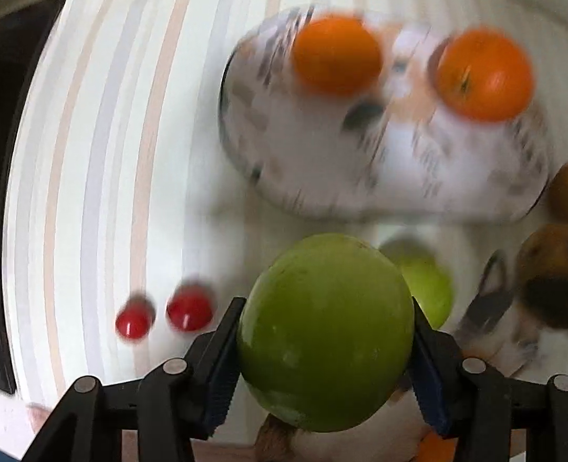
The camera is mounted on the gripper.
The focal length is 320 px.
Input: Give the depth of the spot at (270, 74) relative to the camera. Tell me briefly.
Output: Depth: 199 mm.
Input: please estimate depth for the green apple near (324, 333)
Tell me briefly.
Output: 78 mm or so.
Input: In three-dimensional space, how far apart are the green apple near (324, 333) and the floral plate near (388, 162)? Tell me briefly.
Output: 156 mm
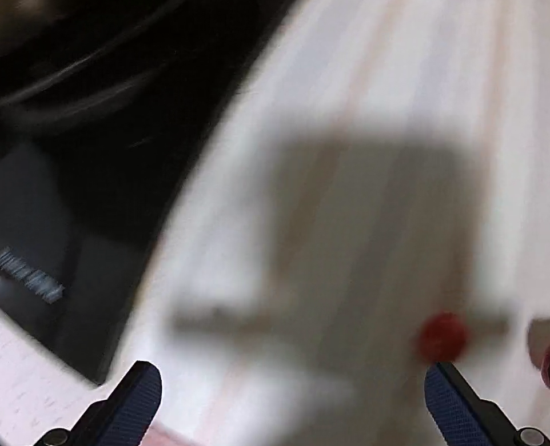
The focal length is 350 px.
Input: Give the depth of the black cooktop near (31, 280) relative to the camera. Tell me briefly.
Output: Depth: 188 mm.
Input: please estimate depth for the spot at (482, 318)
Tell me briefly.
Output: 158 mm or so.
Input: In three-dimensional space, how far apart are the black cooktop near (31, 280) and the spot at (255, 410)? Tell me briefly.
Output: 164 mm
